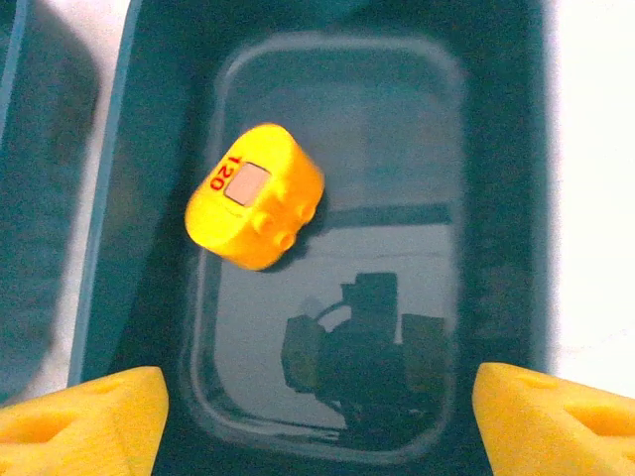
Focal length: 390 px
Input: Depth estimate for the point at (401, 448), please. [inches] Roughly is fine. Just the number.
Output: 7
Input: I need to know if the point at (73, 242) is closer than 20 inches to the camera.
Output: yes
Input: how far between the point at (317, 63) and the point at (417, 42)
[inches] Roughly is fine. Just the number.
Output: 2
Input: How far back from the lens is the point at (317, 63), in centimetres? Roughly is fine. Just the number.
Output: 21
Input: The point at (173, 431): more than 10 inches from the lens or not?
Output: no
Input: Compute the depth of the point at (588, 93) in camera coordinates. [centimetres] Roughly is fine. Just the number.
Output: 19
